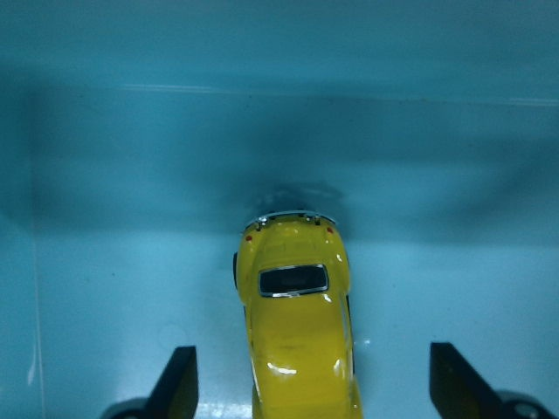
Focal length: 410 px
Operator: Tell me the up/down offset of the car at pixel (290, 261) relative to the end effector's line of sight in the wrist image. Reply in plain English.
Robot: Go 38 mm up.
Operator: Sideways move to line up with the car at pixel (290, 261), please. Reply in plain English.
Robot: From here, 8 mm to the left.
